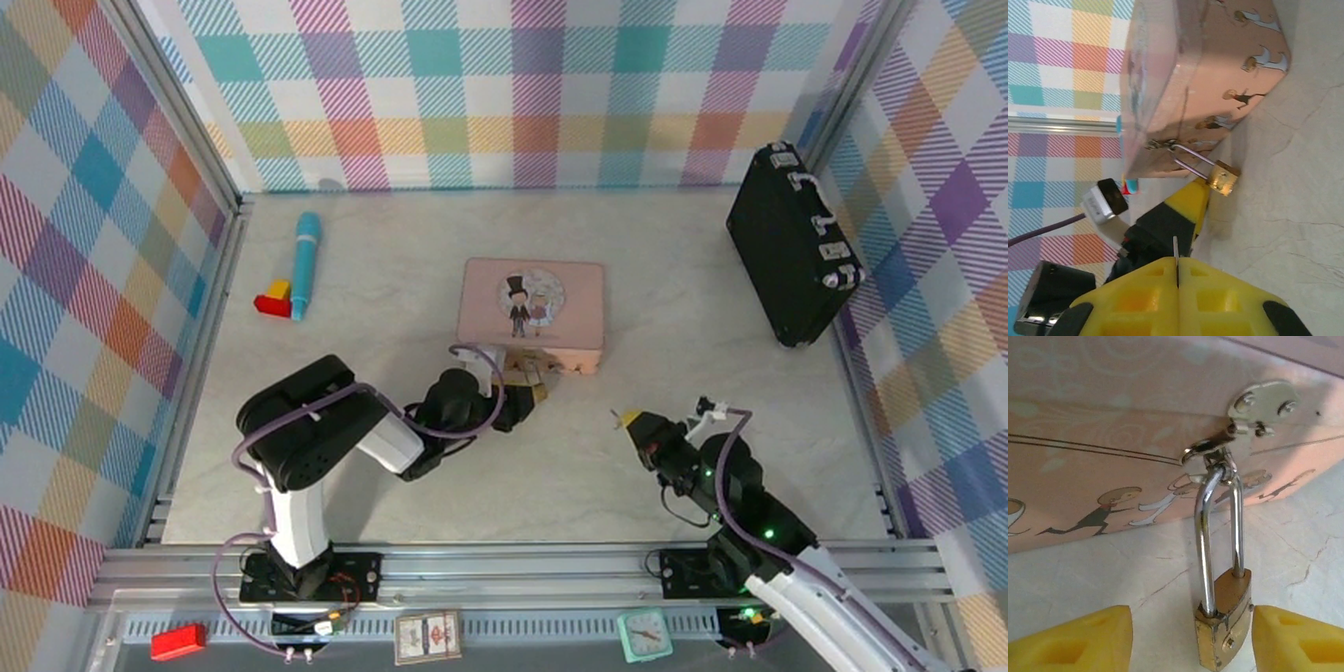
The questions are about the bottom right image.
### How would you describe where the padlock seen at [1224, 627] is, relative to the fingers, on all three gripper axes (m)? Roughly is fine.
0.01 metres to the right, 0.00 metres down and 0.00 metres forward

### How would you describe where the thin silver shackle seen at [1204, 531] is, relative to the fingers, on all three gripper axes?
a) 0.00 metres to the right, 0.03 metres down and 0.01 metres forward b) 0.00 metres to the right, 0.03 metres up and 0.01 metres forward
b

